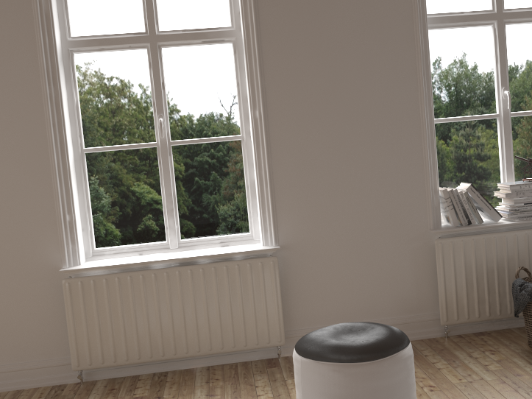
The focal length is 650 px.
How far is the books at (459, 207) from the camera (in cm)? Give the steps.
Endpoints: (453, 188), (466, 225)
True span: about 24.2 cm
Span in the image = sqrt((466 - 453)^2 + (225 - 188)^2) = 39 px
Distance = focal length * true span / span in the image = 650 * 24.2 / 39 = 403.3 cm
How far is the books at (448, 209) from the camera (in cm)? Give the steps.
Endpoints: (439, 187), (454, 226)
True span: about 26.2 cm
Span in the image = sqrt((454 - 439)^2 + (226 - 187)^2) = 42 px
Distance = focal length * true span / span in the image = 650 * 26.2 / 42 = 405.5 cm
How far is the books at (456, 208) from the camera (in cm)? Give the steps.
Endpoints: (448, 188), (464, 225)
True span: about 25.3 cm
Span in the image = sqrt((464 - 448)^2 + (225 - 188)^2) = 40 px
Distance = focal length * true span / span in the image = 650 * 25.3 / 40 = 411.1 cm
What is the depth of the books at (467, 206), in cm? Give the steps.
Endpoints: (458, 188), (473, 223)
True span: about 23.9 cm
Span in the image = sqrt((473 - 458)^2 + (223 - 188)^2) = 38 px
Distance = focal length * true span / span in the image = 650 * 23.9 / 38 = 408.8 cm
